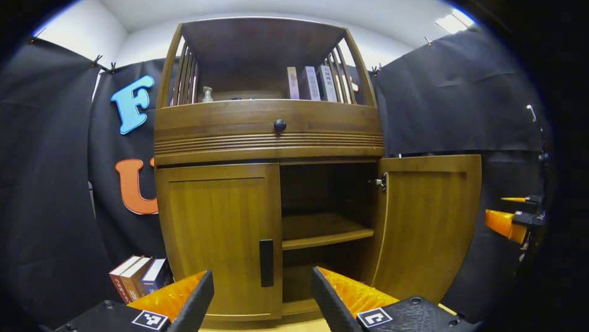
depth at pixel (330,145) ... 0.444 m
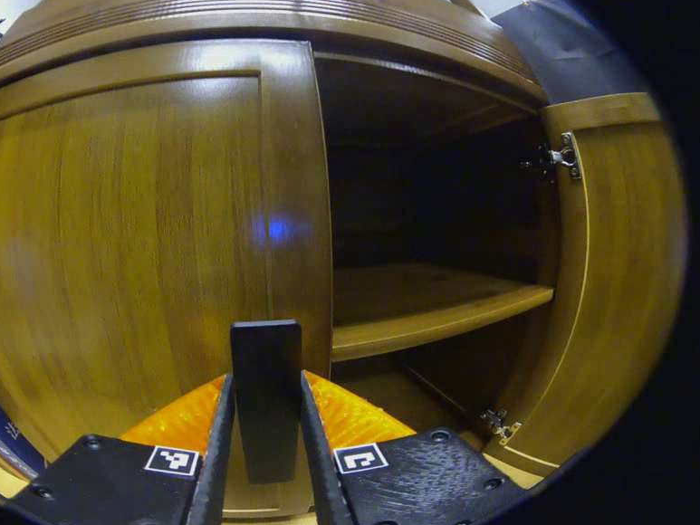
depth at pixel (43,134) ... 0.076 m
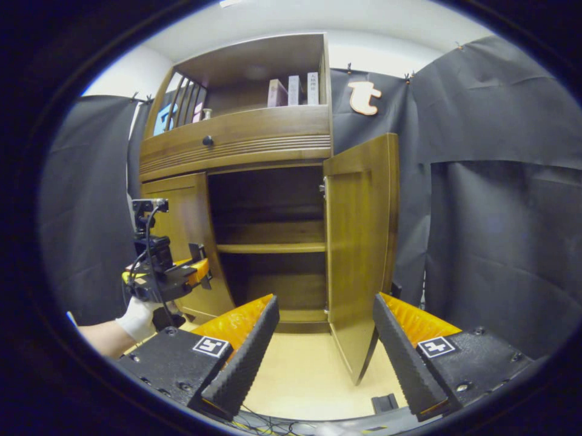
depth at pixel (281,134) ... 0.400 m
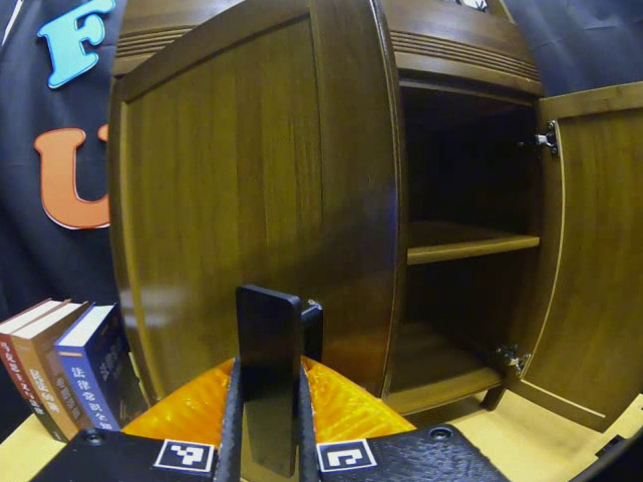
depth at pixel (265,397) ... 0.121 m
